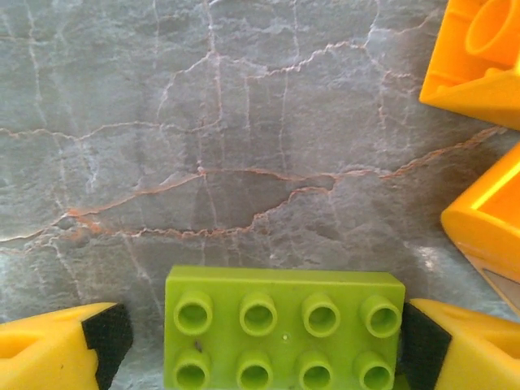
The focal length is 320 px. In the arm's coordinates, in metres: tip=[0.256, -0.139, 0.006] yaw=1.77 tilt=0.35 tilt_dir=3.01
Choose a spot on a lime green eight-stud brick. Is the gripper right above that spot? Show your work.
Lime green eight-stud brick: pixel (284, 325)
Going straight down, the gripper lands at: (260, 314)
Gap right in the image ≈ 0.005 m
Gap up in the image ≈ 0.002 m
Image right, in the arm's axes = (cos(yaw), sin(yaw)) = (cos(1.77), sin(1.77)) = (-0.198, 0.980)
Image up, in the arm's axes = (-sin(yaw), cos(yaw)) = (-0.980, -0.198)
Move = gap right * image right + gap up * image up = 0.005 * (-0.198, 0.980) + 0.002 * (-0.980, -0.198) = (-0.003, 0.005) m
Target = tip + move = (0.256, -0.139) + (-0.003, 0.005) = (0.253, -0.134) m
Length of the move = sqrt((-0.003)^2 + 0.005^2) = 0.006 m
Lined up (within 0.02 m)? 0.006 < 0.02, so yes
